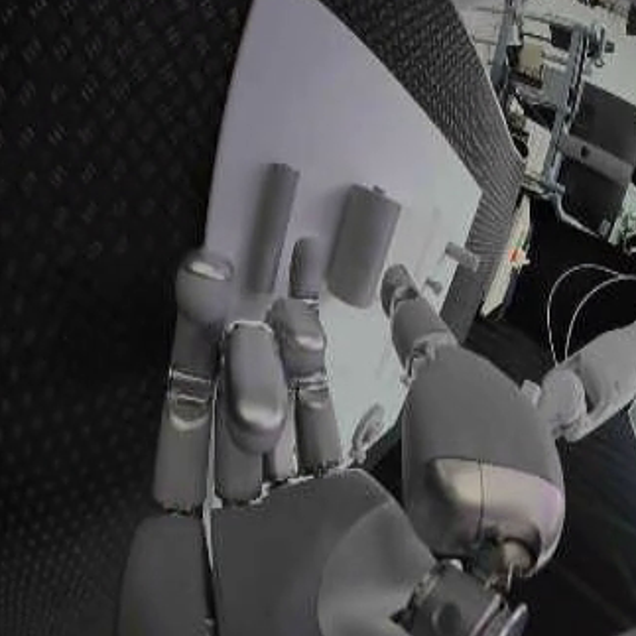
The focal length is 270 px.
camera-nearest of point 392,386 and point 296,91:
point 296,91
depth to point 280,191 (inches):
4.6
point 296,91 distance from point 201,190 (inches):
2.3
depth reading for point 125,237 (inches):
3.6
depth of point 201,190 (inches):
4.2
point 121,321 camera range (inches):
4.0
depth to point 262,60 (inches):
3.6
